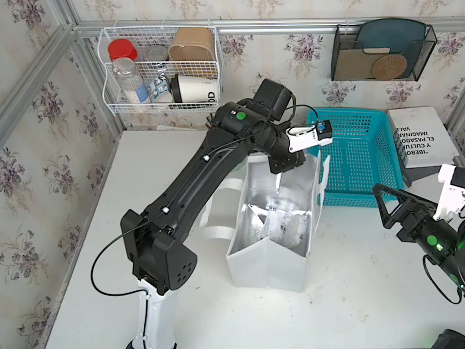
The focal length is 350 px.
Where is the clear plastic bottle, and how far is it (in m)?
(128, 82), 0.933 m
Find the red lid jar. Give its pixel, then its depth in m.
(119, 48), 0.940 m
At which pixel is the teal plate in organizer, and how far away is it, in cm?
(394, 36), 94.5 cm
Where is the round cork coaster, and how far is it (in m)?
(384, 67), 0.993 m
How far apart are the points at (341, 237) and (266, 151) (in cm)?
42.6
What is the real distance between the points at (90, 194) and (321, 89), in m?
0.814
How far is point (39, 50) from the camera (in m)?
0.853
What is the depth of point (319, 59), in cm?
108.4
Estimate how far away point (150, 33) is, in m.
0.954
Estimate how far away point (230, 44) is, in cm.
104.6
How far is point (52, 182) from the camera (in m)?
0.910
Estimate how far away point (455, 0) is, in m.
0.940
